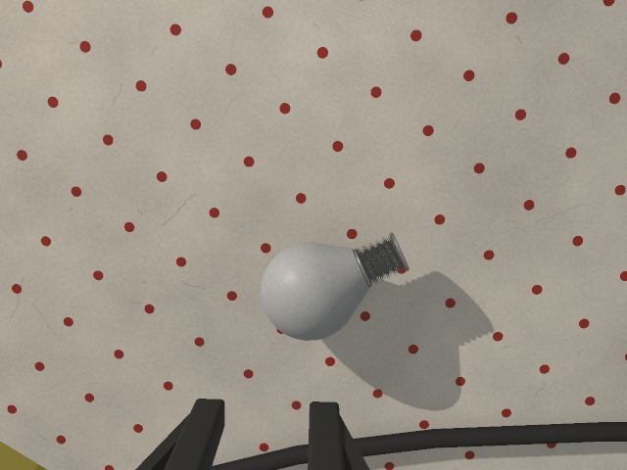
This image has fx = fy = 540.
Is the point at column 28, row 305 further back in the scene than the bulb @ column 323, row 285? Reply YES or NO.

YES

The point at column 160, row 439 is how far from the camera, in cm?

around 17.7 cm

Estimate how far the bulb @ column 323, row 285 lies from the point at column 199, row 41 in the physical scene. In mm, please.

around 77 mm

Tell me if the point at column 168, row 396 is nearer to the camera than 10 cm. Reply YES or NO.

NO

